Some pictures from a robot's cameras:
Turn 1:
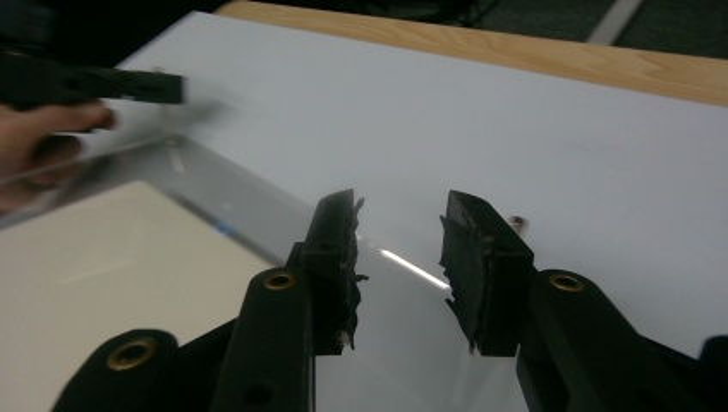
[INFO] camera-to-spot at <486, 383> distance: 17.1 centimeters
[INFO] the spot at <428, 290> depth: 20.4 centimeters
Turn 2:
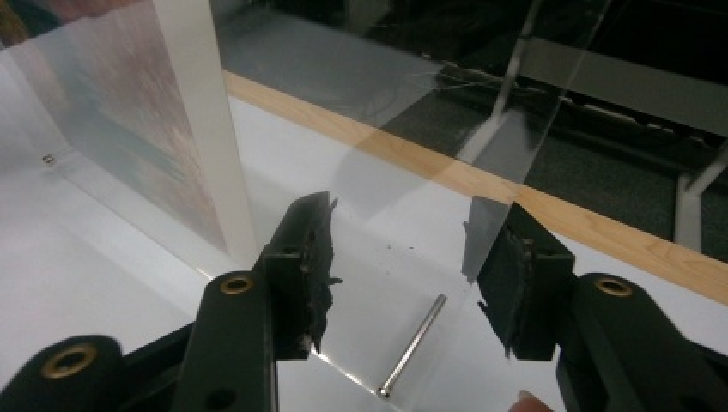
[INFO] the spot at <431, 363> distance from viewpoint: 21.3 centimeters
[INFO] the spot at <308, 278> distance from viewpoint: 7.5 centimeters
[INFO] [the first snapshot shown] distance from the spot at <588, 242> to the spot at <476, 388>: 9.7 centimeters
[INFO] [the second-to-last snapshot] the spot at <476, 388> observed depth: 17.1 centimeters
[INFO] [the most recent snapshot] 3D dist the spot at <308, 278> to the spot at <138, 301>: 20.1 centimeters
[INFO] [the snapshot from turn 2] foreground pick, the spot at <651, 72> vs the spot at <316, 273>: The spot at <316, 273>
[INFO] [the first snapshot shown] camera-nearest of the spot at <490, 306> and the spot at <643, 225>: The spot at <490, 306>
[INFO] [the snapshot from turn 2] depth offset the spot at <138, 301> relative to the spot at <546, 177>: -121.7 centimeters
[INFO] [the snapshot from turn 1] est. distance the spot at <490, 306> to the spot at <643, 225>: 17.0 centimeters
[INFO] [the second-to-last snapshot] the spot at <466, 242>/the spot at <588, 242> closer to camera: The spot at <466, 242>
